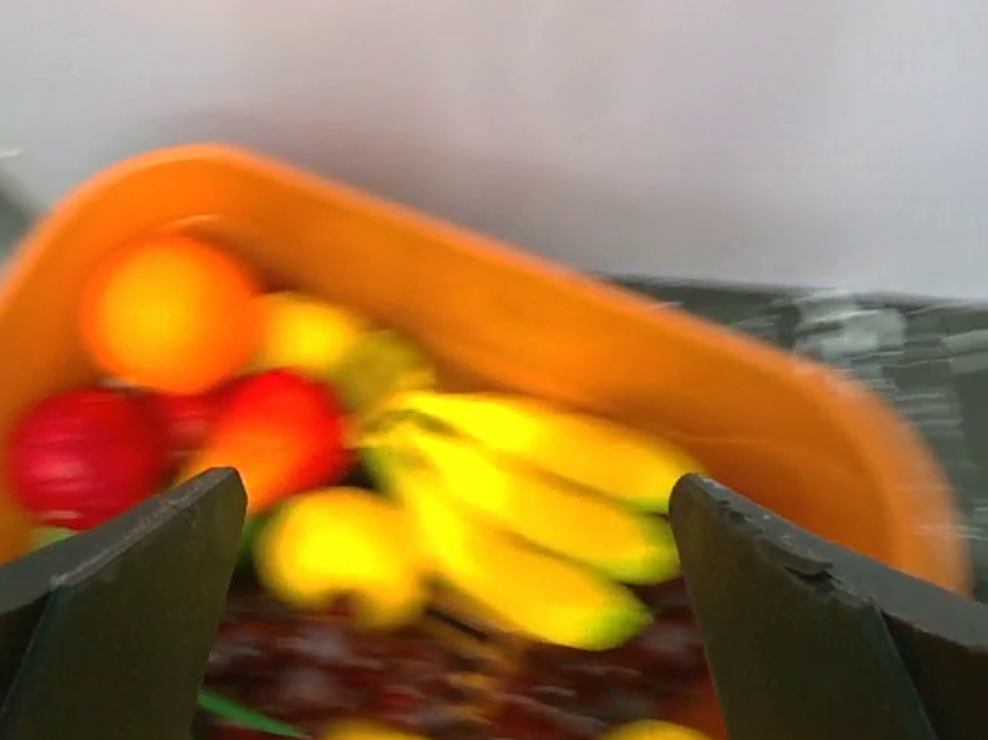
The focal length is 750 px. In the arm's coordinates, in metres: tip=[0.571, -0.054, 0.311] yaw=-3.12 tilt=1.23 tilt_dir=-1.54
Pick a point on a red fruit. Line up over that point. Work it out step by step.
Red fruit: at (87, 458)
Spot straight below the gripper: (471, 601)
Gap right in the picture: about -0.166 m
Gap up in the picture: about 0.052 m
Picture right, in the arm's axes = (cos(yaw), sin(yaw)) = (cos(-3.12), sin(-3.12)) = (-1.000, -0.022)
Picture up, in the arm's axes = (-sin(yaw), cos(yaw)) = (0.022, -1.000)
Move = gap right * picture right + gap up * picture up = -0.166 * (-1.000, -0.022) + 0.052 * (0.022, -1.000) = (0.167, -0.048) m
Target = tip + move = (0.571, -0.054) + (0.167, -0.048) = (0.738, -0.102) m
Length of the move = sqrt(0.167^2 + (-0.048)^2) = 0.174 m
Lined up before moving (within 0.02 m)? 0.174 >= 0.02, so no
